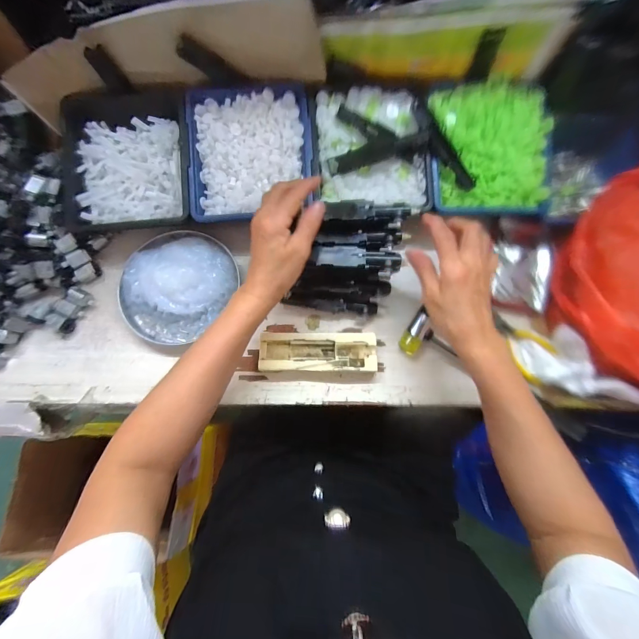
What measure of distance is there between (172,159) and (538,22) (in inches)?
16.96

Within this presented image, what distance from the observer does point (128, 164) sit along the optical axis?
1.336 ft

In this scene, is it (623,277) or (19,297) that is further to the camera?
(19,297)

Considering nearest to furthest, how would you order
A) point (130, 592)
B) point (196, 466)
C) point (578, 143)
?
point (130, 592)
point (578, 143)
point (196, 466)

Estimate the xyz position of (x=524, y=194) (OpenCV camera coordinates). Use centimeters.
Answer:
(25.1, -15.3, 39.9)

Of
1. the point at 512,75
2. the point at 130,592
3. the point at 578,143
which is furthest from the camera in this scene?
the point at 578,143

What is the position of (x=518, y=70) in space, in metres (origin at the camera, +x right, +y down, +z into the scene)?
(0.239, -0.299, 0.392)

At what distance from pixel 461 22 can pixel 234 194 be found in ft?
0.99

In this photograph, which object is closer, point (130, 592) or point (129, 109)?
point (130, 592)

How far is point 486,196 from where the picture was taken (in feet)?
1.32

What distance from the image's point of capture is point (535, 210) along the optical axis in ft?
1.32

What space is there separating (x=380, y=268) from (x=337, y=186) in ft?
0.41

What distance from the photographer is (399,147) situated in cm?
38.7

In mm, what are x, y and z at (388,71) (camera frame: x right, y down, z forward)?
(84, -302, 397)

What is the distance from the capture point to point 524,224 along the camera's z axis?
0.43 meters

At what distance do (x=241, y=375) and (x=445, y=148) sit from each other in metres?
0.37

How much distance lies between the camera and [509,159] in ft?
1.31

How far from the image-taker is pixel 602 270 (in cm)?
35.4

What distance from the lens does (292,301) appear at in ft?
1.37

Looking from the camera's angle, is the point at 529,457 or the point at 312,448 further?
the point at 312,448

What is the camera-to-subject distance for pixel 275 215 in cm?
30.1

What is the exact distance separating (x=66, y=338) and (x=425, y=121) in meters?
0.52

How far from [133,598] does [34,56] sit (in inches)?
20.35
